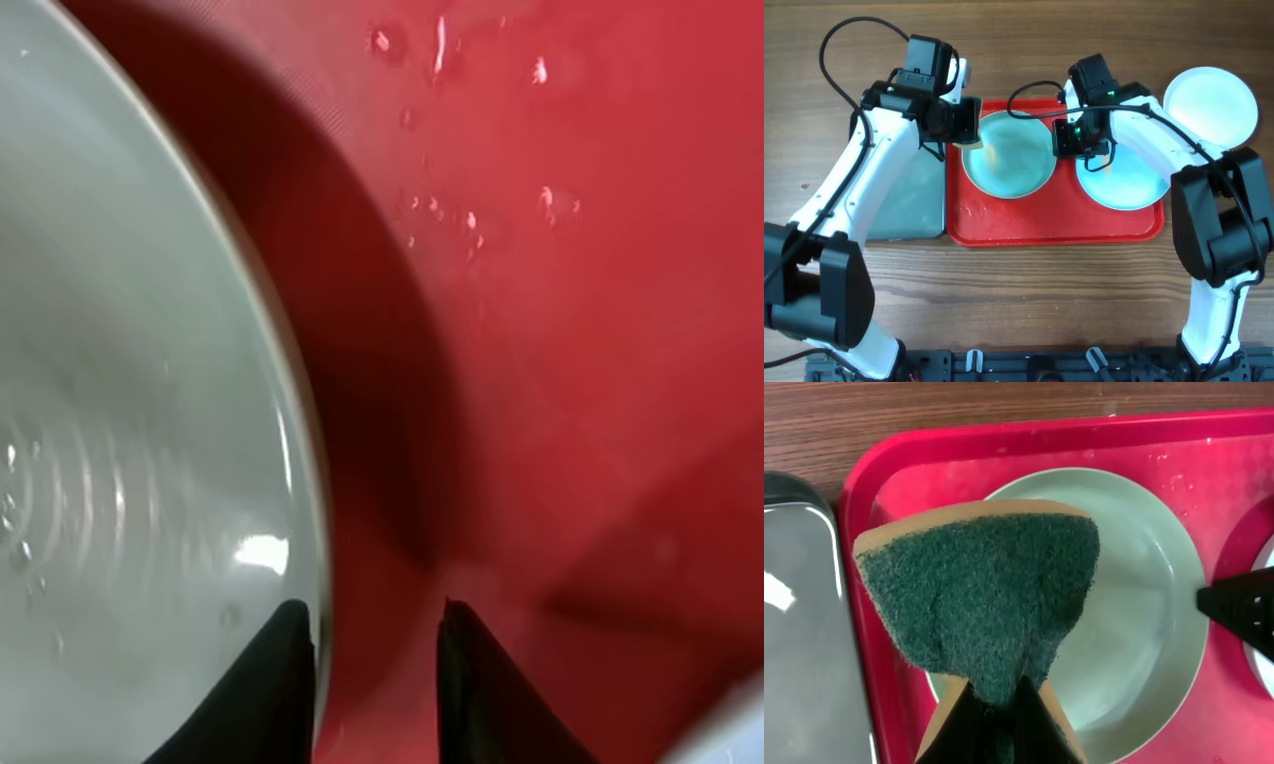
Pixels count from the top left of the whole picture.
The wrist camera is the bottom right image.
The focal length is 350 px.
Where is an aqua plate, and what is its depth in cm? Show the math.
Position in the image: (1141, 614)
Edges: (1073, 467), (1162, 727)
Apparent span = √((1162 − 1073)² + (727 − 467)²) = 275 px
Real span ≈ 18.1 cm
Distance from the camera = focal length × real span / apparent span = 350 × 18.1 / 275 = 23.0 cm
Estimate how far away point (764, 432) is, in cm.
18.6
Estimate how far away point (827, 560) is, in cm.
19.2
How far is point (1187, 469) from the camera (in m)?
0.242
